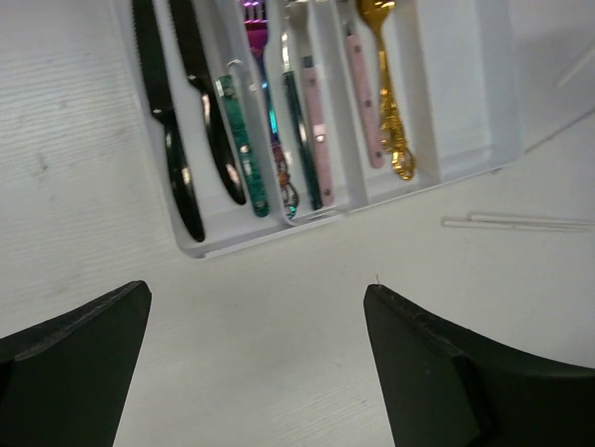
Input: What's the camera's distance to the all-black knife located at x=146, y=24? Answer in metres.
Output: About 0.281 m from the camera.
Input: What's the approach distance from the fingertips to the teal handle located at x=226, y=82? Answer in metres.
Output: The teal handle located at x=226, y=82: 0.209 m.
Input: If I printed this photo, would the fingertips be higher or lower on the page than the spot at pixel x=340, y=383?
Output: The fingertips are higher in the photo.
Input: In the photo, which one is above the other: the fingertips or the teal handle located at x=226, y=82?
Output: The teal handle located at x=226, y=82 appears above the fingertips in the photo.
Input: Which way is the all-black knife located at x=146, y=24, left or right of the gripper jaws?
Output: Left, that's it.
